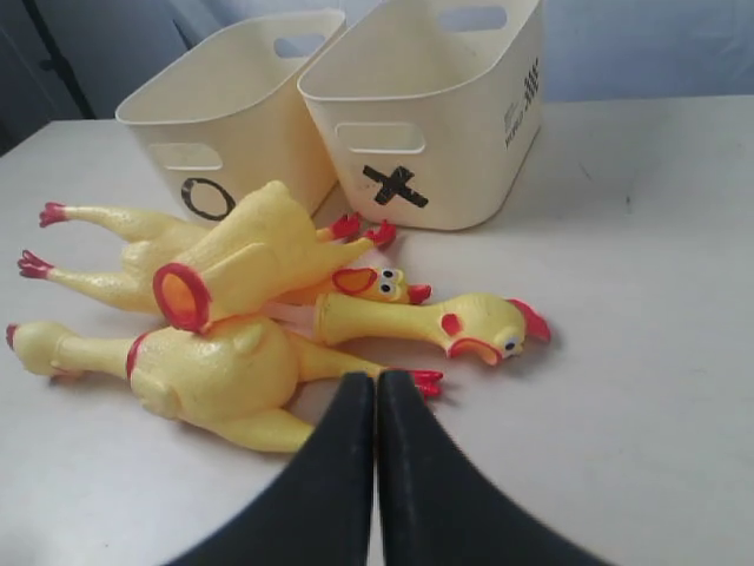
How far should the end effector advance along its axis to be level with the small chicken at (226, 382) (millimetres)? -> 222 millimetres
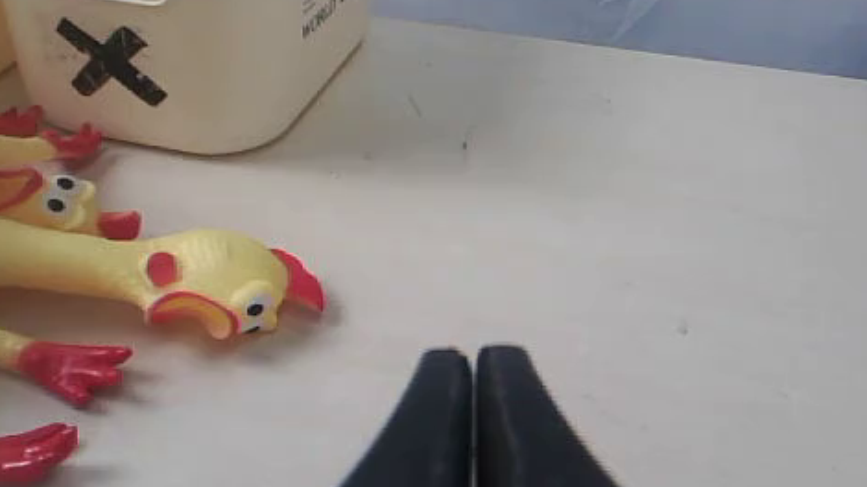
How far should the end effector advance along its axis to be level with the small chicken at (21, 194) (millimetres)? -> 262 millimetres
